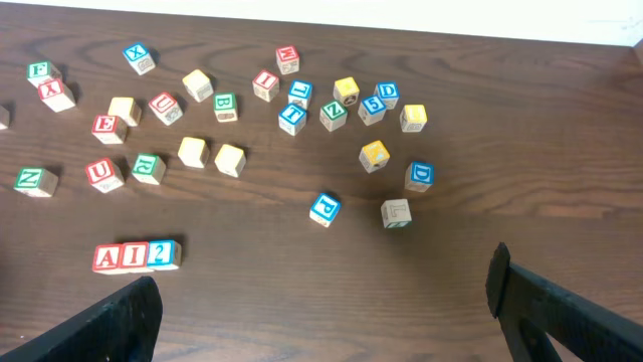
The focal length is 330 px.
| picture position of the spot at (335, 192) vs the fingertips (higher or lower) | Higher |
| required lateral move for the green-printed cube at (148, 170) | Left |
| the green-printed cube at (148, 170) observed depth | 42.7 centimetres |
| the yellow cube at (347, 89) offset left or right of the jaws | Right: 4.1 centimetres |
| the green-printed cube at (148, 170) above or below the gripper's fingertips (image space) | Above |
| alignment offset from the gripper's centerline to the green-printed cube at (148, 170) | Left: 22.6 centimetres; down: 9.6 centimetres |
